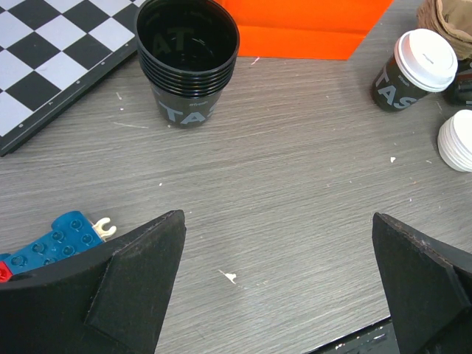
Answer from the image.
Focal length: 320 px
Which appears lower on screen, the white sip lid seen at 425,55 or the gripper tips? the gripper tips
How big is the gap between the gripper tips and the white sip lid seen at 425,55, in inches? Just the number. 14.2
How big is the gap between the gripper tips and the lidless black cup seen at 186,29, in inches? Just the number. 10.2
